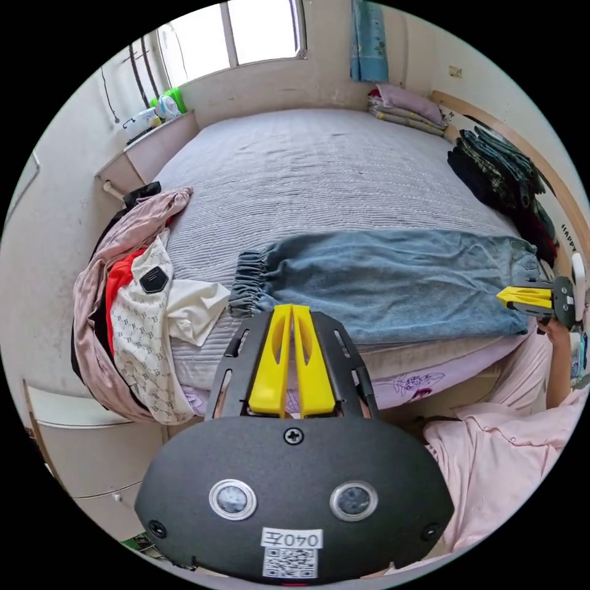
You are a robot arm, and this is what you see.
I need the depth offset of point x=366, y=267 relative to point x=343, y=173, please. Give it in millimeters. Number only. -180
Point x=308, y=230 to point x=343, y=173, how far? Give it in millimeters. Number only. 301
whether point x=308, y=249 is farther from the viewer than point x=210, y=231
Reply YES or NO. NO
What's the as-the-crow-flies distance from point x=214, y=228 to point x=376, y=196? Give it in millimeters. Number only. 428
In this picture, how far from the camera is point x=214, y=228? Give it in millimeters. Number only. 375
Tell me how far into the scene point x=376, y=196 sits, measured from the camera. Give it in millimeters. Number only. 389
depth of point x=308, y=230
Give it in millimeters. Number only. 339
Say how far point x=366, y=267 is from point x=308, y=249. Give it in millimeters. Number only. 104
